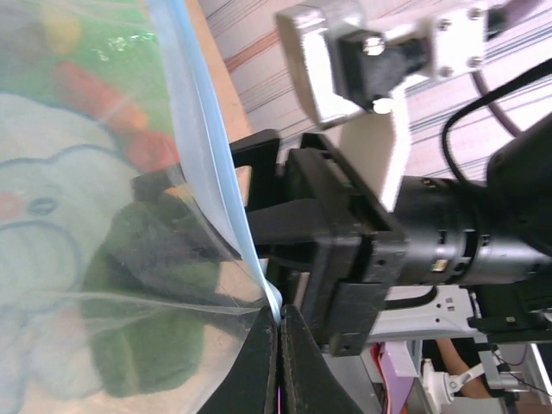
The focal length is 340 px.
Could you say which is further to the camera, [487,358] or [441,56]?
[487,358]

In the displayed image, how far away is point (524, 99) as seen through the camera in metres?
0.615

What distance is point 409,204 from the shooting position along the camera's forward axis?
0.495 feet

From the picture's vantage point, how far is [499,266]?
0.520 ft

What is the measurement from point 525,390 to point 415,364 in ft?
0.816

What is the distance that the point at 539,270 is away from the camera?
0.162 metres

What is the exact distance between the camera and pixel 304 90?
127 mm

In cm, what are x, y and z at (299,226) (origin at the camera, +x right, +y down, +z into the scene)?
(0.9, 0.7, 11.2)

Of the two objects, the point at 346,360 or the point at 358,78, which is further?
the point at 346,360

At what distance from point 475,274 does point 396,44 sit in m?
0.117

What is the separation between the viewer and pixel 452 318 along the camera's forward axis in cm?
42.5

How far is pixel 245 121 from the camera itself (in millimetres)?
746

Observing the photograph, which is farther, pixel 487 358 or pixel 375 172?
pixel 487 358

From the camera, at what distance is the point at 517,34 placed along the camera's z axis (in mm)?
568

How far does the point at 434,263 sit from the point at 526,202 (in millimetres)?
45

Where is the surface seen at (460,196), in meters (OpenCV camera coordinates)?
(0.089, -0.004, 0.159)

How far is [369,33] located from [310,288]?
8.4 cm
